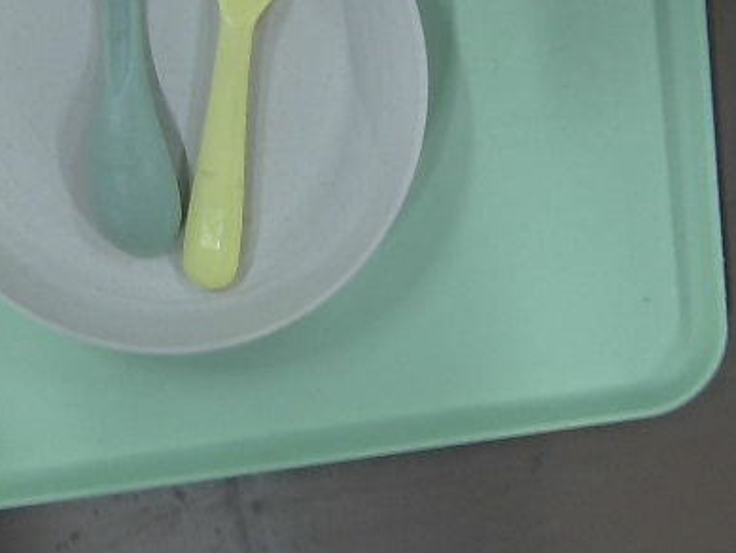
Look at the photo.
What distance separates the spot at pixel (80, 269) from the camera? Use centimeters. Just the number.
34.4
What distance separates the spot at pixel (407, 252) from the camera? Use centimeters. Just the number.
34.6
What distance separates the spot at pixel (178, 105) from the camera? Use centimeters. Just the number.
33.0
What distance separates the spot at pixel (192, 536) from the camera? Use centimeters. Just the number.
38.3
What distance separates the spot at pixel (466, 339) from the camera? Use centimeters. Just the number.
35.5
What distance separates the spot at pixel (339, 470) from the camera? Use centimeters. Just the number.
37.3
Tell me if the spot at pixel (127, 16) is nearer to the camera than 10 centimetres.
No
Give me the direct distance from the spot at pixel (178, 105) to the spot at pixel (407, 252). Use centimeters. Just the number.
10.4
